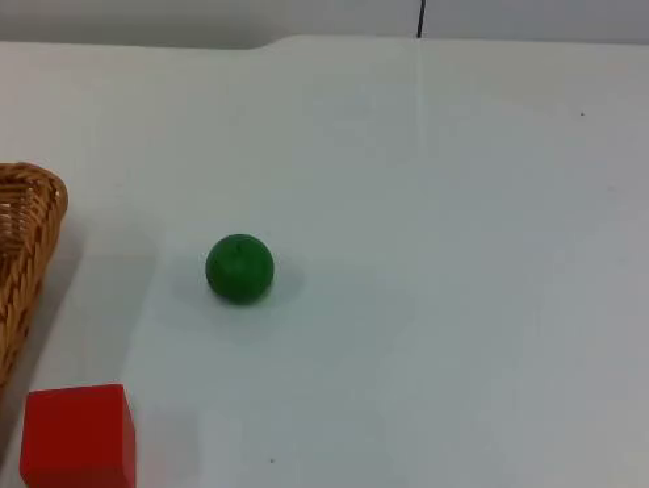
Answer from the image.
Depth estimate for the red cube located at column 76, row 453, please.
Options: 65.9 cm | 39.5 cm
39.5 cm
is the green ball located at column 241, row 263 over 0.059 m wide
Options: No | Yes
No
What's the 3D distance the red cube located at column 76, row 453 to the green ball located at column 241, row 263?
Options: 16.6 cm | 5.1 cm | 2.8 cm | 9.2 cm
16.6 cm
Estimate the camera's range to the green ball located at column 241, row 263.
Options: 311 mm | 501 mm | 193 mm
501 mm
